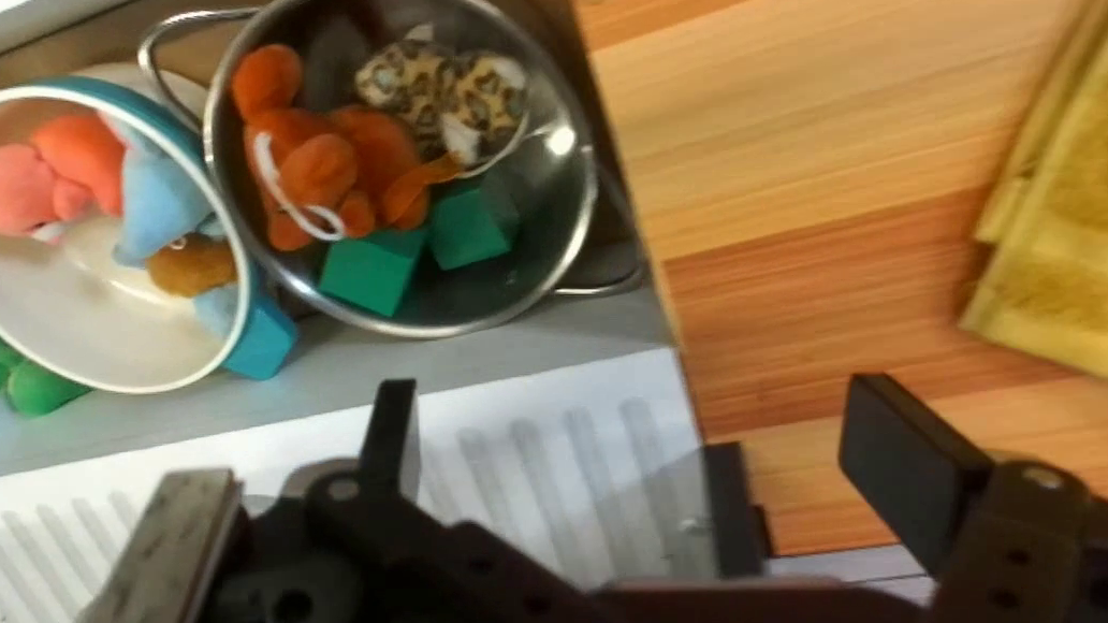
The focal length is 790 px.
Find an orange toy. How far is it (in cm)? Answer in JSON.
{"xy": [340, 173], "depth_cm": 24.9}
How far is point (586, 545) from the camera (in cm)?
26.8
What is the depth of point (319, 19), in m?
0.253
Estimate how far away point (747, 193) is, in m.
0.211
